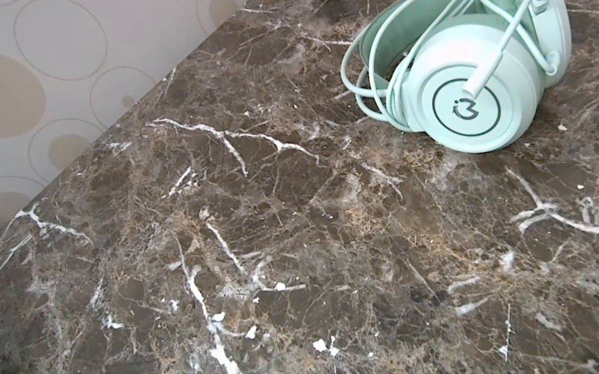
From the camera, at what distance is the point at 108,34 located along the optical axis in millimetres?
662

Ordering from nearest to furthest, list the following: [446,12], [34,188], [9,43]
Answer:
[446,12]
[9,43]
[34,188]

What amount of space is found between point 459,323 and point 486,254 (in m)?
0.051

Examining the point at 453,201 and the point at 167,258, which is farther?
the point at 167,258

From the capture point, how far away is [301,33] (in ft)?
1.807

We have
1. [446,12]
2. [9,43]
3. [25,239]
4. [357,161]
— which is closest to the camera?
[446,12]

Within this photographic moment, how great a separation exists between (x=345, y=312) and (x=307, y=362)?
0.139ft

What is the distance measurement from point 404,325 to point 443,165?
0.133 meters

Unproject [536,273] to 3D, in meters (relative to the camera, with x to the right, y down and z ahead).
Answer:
(0.160, 0.055, 0.228)

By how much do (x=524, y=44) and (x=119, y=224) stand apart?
450 mm

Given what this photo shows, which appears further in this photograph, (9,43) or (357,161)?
(9,43)

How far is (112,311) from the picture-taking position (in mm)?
409

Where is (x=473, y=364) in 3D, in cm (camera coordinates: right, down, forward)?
(11.0, 10.6, 21.9)

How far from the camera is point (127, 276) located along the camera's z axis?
0.429m

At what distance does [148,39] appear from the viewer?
0.694m

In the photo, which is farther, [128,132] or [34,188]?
[34,188]

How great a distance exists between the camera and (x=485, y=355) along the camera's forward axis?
0.716ft

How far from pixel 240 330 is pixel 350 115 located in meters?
0.222

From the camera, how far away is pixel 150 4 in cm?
67.9

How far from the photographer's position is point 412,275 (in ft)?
0.892

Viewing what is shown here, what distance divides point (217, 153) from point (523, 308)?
1.196ft

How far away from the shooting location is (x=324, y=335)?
283mm

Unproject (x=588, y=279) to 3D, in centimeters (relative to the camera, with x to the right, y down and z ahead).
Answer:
(18.5, 5.6, 20.9)
